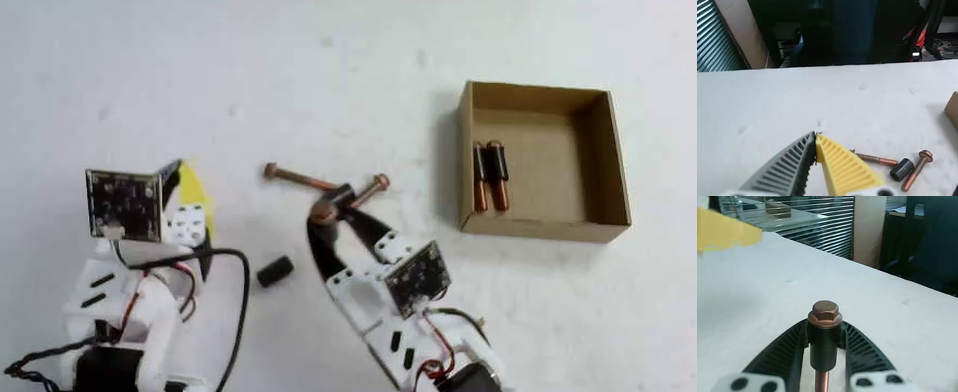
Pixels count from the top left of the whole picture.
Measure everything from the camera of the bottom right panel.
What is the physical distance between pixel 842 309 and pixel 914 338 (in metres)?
0.13

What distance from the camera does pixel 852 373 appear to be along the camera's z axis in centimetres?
8.0

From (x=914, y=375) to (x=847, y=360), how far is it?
187mm

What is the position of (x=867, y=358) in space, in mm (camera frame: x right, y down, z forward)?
(18, 32, 90)

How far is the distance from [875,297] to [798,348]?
30.2 centimetres

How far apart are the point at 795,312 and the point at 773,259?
0.27 m

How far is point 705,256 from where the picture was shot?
1.771ft

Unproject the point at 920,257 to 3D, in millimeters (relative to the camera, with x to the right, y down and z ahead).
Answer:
(318, -132, 664)

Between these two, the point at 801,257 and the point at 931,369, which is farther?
the point at 801,257

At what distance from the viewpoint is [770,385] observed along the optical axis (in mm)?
71

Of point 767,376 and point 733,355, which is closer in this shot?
point 767,376

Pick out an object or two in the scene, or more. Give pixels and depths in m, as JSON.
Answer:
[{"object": "black sleeve", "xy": [822, 347], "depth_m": 0.121}, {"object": "copper bolt", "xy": [825, 314], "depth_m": 0.114}]

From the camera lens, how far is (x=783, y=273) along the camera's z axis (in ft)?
1.53

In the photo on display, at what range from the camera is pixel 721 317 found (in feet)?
1.04

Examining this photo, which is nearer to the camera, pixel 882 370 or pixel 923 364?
pixel 882 370

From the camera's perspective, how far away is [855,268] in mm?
507

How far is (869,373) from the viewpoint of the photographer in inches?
3.10

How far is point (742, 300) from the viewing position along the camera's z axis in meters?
0.36
